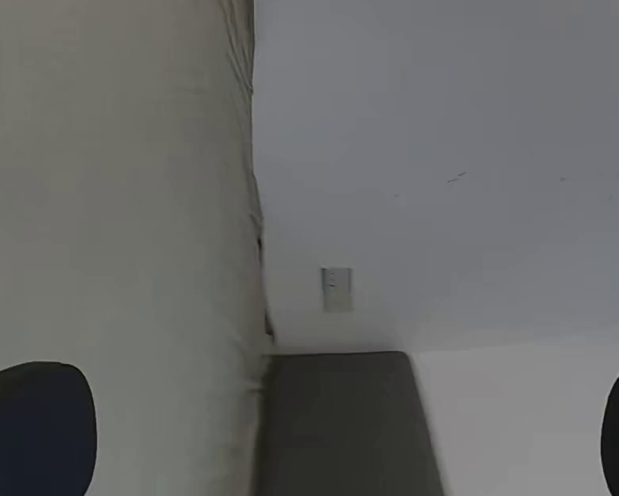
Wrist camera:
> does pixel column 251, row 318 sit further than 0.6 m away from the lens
Yes
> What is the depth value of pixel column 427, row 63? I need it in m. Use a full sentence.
The camera is separated from pixel column 427, row 63 by 1.23 m.
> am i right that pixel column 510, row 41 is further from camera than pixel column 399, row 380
No
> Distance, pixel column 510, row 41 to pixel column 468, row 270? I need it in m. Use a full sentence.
The 3D distance between pixel column 510, row 41 and pixel column 468, row 270 comes to 0.78 m.
